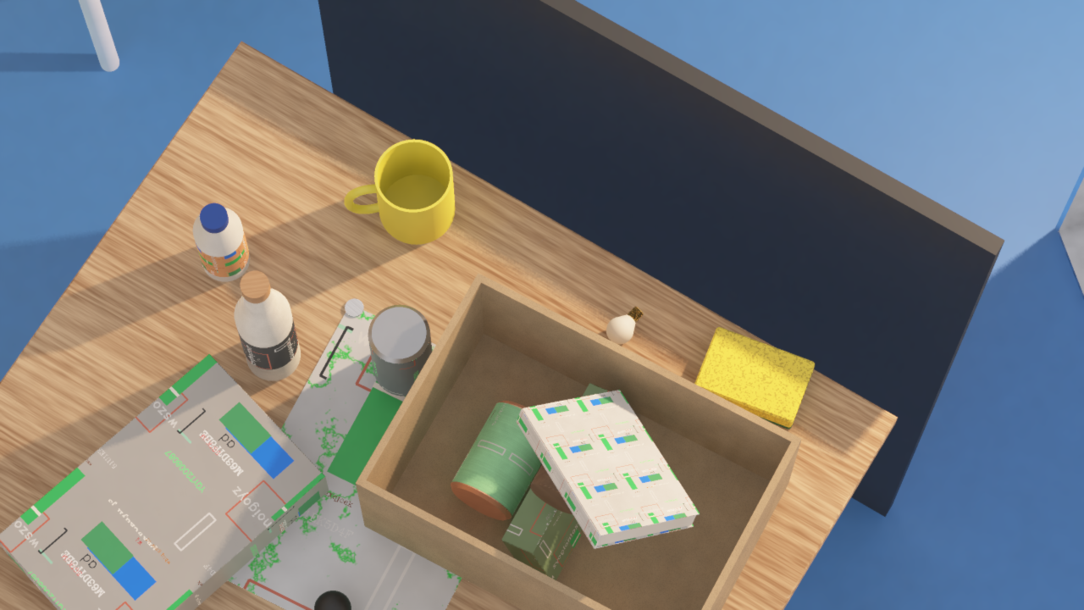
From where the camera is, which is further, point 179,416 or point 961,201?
point 961,201

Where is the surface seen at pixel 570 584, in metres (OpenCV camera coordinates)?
(0.030, 0.298, 3.184)

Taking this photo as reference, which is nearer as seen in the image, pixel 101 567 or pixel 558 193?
pixel 101 567

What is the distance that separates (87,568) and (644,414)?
0.620 m

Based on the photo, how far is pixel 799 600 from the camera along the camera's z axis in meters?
4.085

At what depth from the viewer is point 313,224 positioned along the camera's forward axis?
3.324 m

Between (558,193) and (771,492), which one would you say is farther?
(558,193)

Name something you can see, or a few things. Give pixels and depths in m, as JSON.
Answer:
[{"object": "mug", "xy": [411, 192], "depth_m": 3.332}, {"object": "can", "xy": [399, 347], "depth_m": 3.146}]

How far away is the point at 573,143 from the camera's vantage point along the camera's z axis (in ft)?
11.639

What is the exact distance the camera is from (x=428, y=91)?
3.675 meters

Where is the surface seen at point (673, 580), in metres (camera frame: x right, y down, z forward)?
(0.141, 0.295, 3.186)

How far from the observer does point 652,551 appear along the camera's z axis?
3196 millimetres

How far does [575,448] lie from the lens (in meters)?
3.040

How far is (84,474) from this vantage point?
124.64 inches

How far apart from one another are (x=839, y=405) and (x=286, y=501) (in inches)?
24.10

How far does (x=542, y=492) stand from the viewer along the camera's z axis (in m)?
3.087

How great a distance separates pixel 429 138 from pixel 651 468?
0.899 metres

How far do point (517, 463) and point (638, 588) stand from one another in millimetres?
189
